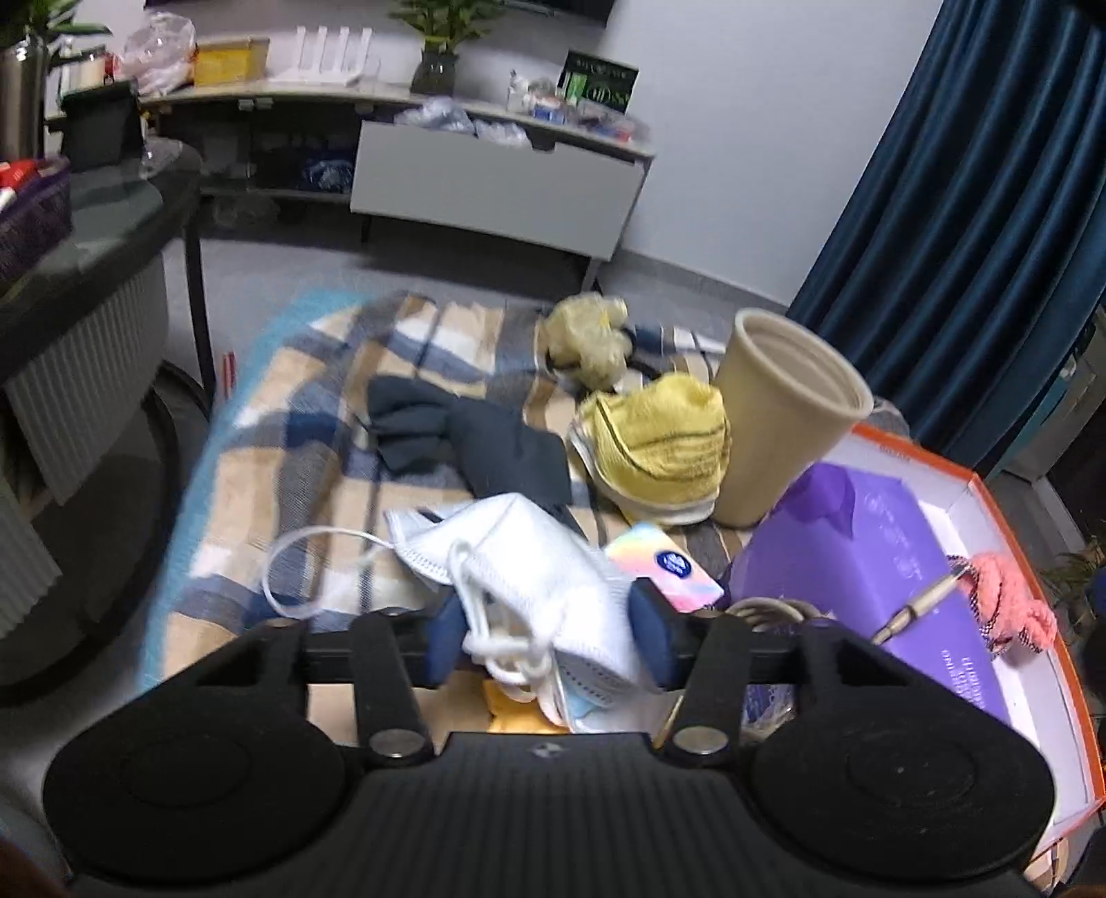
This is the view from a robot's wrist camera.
If the photo were flipped vertically, which side would the purple box at (847, 543) be on, right or left?

right

When the beige paper cup is dragged toward the photo's centre, which side of it leads, left or right?

left

